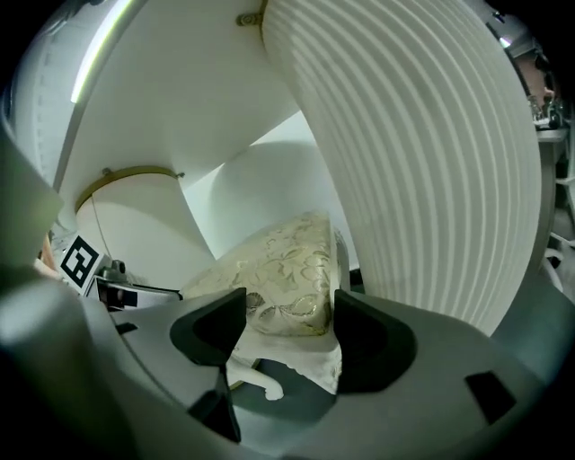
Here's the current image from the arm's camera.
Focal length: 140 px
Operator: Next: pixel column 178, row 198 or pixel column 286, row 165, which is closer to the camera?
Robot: Pixel column 178, row 198.
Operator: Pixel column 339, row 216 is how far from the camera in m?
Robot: 0.501 m.
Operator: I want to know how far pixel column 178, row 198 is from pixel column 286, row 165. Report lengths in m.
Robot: 0.388 m.
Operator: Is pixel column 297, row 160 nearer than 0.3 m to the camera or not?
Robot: Nope.
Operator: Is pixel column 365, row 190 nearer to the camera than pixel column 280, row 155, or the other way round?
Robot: Pixel column 365, row 190.
